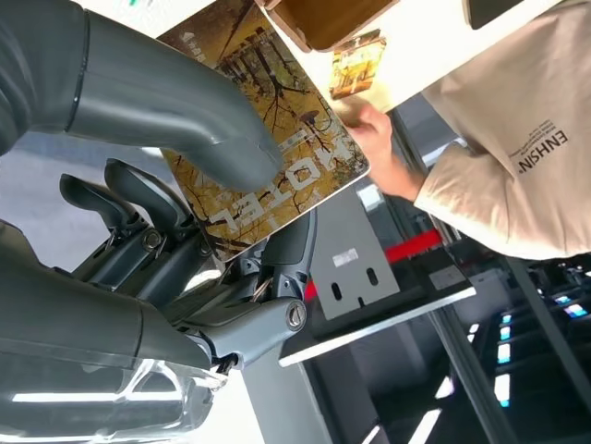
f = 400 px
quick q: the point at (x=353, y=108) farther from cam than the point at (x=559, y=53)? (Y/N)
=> N
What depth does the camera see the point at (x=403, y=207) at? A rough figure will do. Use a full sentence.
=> The distance from the camera to the point at (x=403, y=207) is 3.86 meters.
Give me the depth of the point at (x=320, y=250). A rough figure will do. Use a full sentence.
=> Along the camera's viewing axis, the point at (x=320, y=250) is 1.11 meters out.
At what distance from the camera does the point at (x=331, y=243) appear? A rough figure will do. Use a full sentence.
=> From the viewpoint of this photo, the point at (x=331, y=243) is 1.11 meters away.
